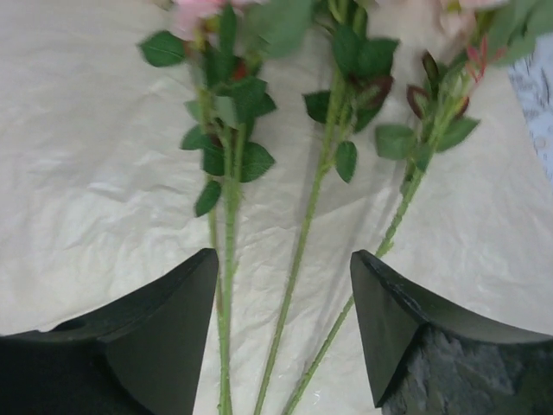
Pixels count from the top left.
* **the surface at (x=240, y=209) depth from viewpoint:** 12.3 inches
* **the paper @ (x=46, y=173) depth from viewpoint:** 12.6 inches
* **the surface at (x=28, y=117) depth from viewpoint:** 12.8 inches
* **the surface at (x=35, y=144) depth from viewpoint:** 12.7 inches
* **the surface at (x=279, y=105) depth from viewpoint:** 12.1 inches
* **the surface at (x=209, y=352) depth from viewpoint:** 12.5 inches
